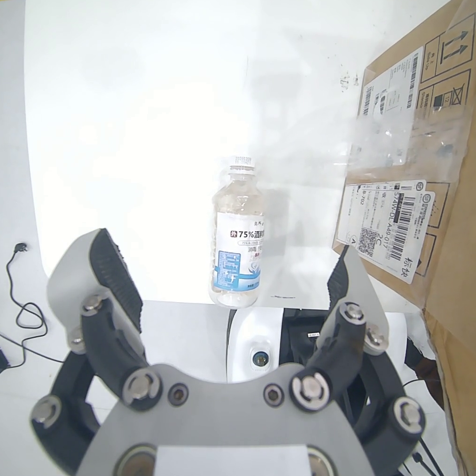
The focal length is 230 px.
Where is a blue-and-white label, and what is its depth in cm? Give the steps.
Location: (239, 235)
Edges: (236, 291), (240, 214)
Size in the image = √((240 − 236)² + (291 − 214)²) = 77 px
Actual size ≈ 8.8 cm
Distance = focal length × actual size / size in the image = 230 × 8.8 / 77 = 26.3 cm
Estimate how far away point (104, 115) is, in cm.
27.6
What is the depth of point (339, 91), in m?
0.270
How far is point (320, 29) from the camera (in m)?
0.253
